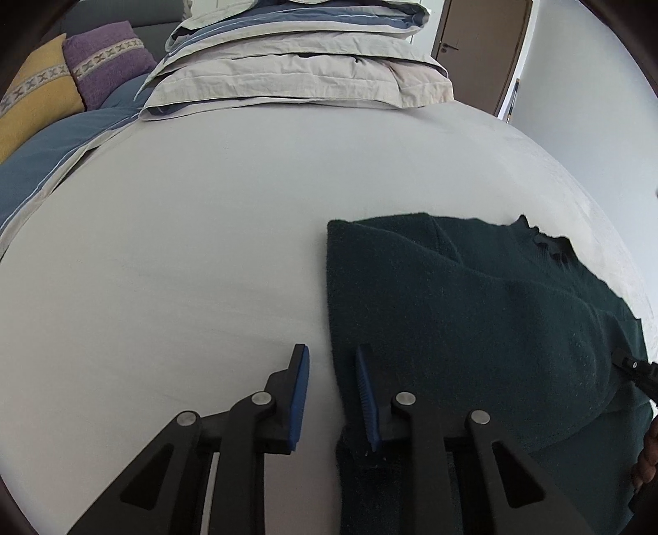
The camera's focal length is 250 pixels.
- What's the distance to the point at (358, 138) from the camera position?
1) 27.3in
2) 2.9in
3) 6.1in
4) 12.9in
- 4
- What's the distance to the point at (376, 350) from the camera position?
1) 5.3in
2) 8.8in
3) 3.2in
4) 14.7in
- 1
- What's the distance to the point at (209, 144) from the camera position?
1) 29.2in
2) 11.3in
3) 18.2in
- 2
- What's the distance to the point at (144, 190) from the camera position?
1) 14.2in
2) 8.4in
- 2
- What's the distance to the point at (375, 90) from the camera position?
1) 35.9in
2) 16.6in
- 2
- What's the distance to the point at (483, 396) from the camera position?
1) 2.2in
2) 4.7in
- 2
